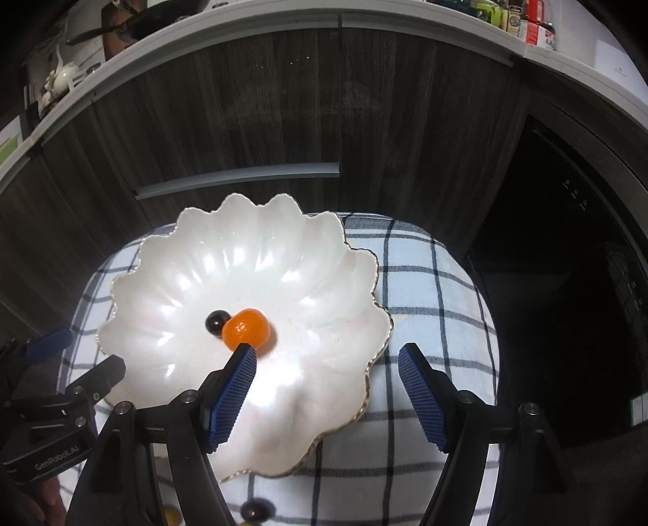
Query: What is the distance between the camera and the point at (395, 456)?
Result: 169mm
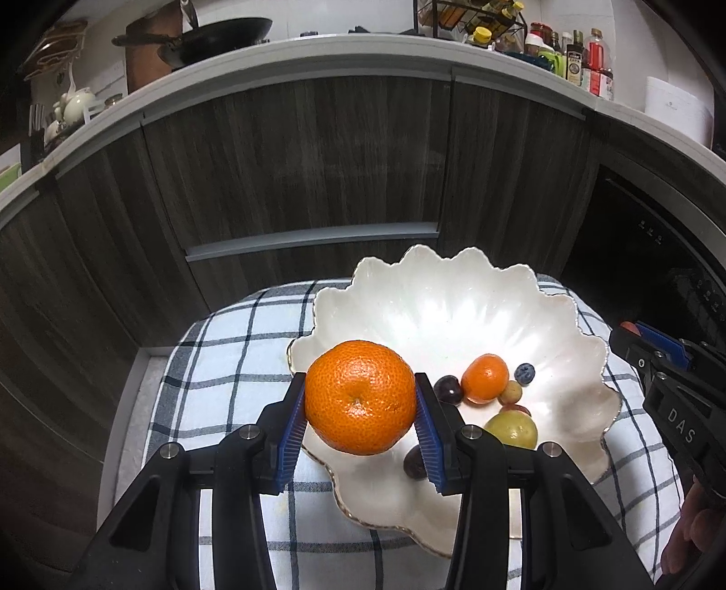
Query: What is the distance between the camera and the point at (506, 250)?
Result: 628mm
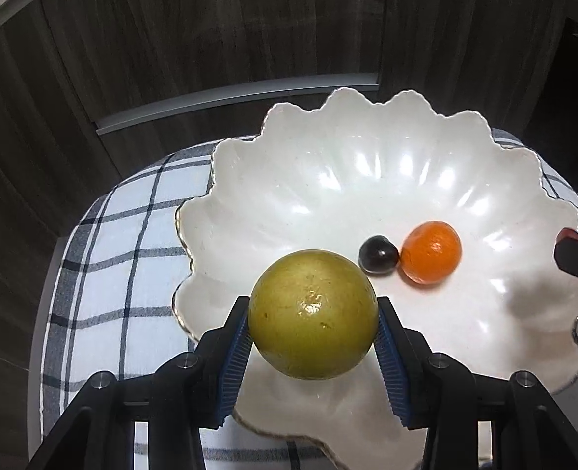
Query: What is the distance between the camera and the point at (206, 301)?
Result: 161mm
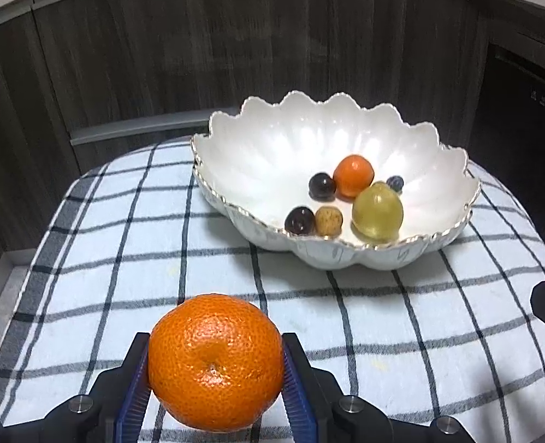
Query: What is the distance between the camera and the point at (131, 40)?
Result: 549mm
